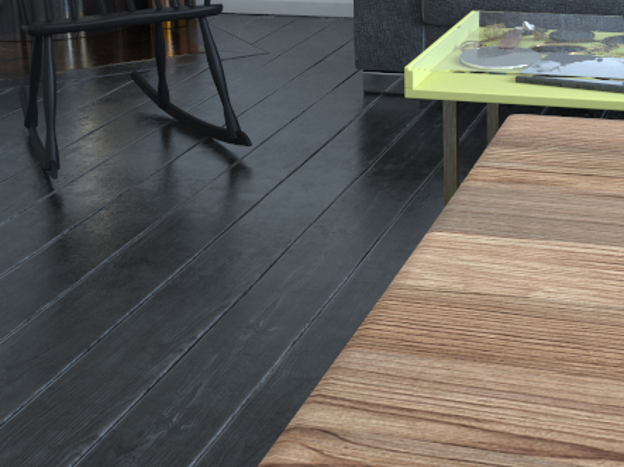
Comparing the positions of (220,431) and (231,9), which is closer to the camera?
(220,431)

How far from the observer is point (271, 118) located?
363cm

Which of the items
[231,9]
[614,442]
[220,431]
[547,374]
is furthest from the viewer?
[231,9]

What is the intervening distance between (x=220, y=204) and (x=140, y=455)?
3.60 feet

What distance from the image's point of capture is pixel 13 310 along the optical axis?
2.45 meters

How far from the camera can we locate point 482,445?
55 centimetres

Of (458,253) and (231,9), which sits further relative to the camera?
(231,9)

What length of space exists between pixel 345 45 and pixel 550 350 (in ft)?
12.9

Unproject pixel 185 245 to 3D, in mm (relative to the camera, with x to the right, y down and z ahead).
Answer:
(-274, 24, 2720)

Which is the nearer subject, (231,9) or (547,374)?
(547,374)

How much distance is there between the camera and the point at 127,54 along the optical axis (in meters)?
4.48

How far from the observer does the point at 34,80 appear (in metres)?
3.45

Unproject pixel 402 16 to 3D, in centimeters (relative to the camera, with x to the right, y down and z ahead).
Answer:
(27, -66, 370)

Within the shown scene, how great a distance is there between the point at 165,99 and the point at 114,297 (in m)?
1.30

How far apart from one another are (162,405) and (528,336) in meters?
1.48

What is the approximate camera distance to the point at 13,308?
2.45 m

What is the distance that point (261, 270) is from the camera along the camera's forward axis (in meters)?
2.57

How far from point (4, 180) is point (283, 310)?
1119mm

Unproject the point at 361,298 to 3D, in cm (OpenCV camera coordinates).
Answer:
(10, 12, 242)

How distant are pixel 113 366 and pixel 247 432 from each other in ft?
1.13

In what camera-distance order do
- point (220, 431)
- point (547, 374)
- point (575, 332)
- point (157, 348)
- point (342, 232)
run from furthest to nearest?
point (342, 232) → point (157, 348) → point (220, 431) → point (575, 332) → point (547, 374)

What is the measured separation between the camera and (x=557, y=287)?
2.31ft

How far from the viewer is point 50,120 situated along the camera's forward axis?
311 cm
